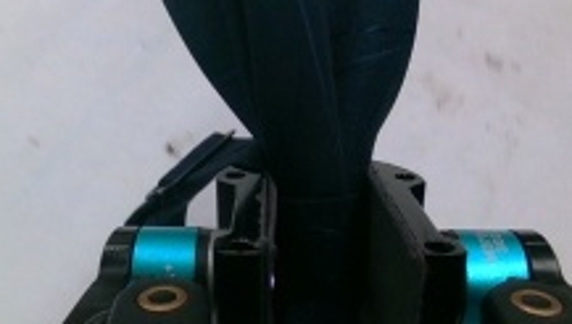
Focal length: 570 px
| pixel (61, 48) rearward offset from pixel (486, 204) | 3.4 centimetres |
